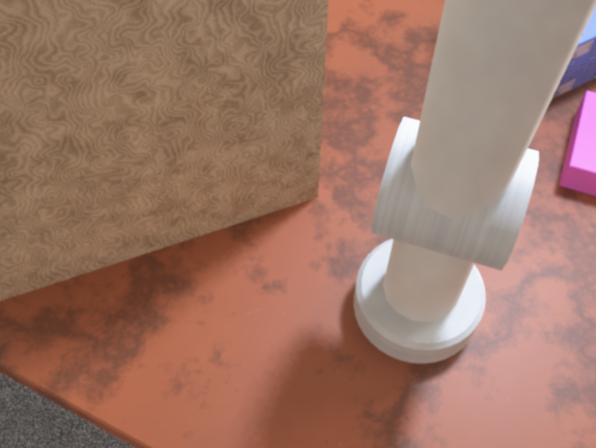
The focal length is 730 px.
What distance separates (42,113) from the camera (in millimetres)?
465

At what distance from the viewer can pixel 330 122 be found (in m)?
0.721

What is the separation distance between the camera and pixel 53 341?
596mm

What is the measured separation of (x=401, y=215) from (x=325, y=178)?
0.243 metres

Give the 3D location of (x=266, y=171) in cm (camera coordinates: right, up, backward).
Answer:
(-2.6, 4.3, -61.0)

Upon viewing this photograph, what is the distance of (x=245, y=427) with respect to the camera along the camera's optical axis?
560mm

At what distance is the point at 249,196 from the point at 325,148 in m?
0.110

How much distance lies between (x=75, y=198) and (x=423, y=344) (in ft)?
0.934

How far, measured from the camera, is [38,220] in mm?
548

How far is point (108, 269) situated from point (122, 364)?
8.9cm

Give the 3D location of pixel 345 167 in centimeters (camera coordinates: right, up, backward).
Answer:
(4.4, 5.3, -69.1)

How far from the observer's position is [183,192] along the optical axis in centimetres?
58.9

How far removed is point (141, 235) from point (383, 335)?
0.217 metres

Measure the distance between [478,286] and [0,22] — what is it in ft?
1.290

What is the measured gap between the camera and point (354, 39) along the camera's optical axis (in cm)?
78.1

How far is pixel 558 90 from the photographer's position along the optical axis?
28.76 inches

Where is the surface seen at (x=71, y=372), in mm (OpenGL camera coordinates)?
(-181, -118, -582)

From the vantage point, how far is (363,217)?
662mm
